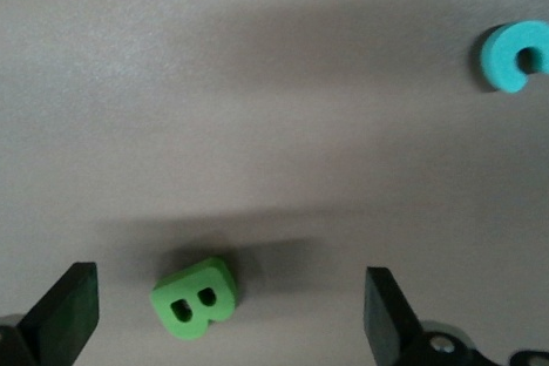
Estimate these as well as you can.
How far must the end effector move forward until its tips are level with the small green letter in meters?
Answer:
0.009 m
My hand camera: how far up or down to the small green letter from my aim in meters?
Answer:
0.008 m down
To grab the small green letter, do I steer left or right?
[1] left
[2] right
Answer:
1
